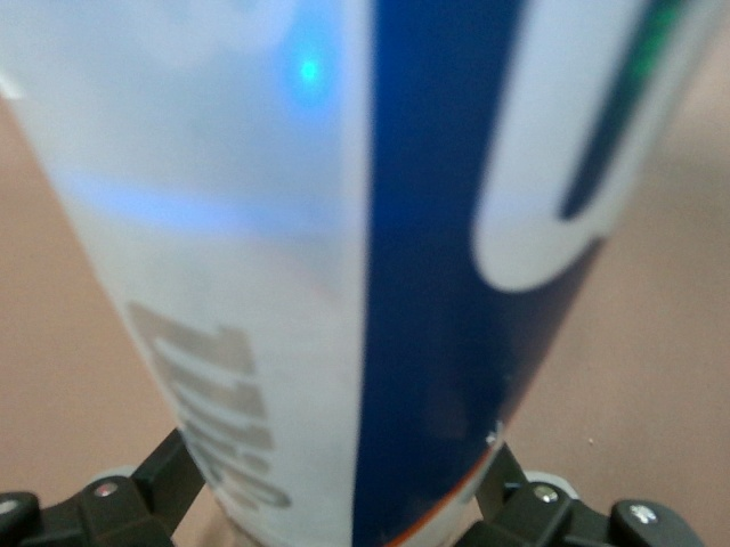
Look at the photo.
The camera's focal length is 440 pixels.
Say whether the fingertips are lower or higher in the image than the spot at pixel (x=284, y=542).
Higher
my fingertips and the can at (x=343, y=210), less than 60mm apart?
Nope
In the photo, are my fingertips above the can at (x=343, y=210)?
Nope
